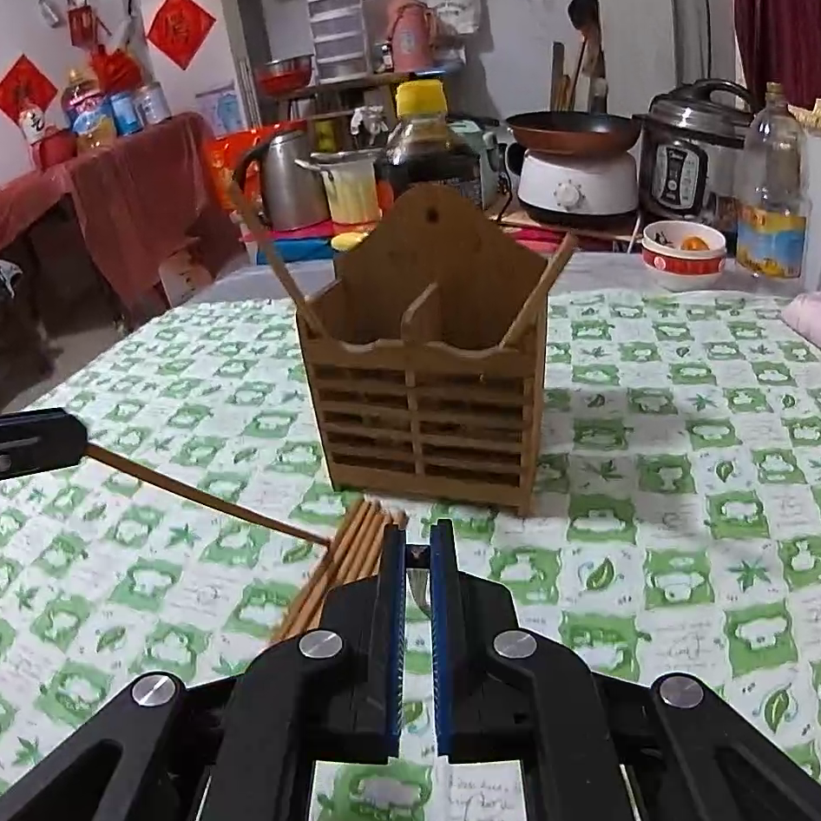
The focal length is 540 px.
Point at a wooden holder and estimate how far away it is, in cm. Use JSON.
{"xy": [432, 405], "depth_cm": 32.0}
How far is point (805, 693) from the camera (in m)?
0.188
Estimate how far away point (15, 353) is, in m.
1.867
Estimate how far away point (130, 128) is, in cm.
161.9
